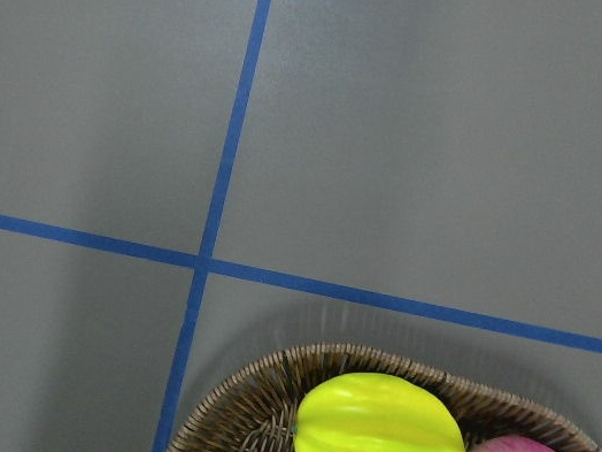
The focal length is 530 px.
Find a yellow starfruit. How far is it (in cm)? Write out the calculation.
Location: (356, 414)
Edges: (298, 415), (450, 415)
Apparent size = 450 - 298 = 152 px
Real size ≈ 9.3 cm
Distance = focal length × real size / apparent size = 530 × 9.3 / 152 = 32.4 cm
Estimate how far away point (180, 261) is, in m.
0.39
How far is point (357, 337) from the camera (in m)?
0.38
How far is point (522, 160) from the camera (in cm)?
40.4
